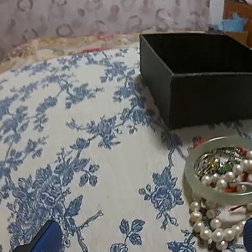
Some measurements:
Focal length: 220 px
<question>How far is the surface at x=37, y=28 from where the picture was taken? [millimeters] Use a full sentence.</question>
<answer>From where the picture was taken, the surface at x=37, y=28 is about 1861 mm away.</answer>
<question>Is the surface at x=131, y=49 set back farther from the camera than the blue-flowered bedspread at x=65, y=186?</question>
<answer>yes</answer>
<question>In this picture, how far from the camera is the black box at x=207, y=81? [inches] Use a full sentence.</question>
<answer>Relative to the camera, the black box at x=207, y=81 sits at a depth of 7.0 in.</answer>
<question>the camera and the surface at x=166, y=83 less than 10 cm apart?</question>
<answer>no</answer>
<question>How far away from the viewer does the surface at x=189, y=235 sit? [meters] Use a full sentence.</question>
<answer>Along the camera's viewing axis, the surface at x=189, y=235 is 0.128 m out.</answer>
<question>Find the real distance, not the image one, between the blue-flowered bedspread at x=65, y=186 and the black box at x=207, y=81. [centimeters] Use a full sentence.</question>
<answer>The actual distance between the blue-flowered bedspread at x=65, y=186 and the black box at x=207, y=81 is close to 14.3 cm.</answer>
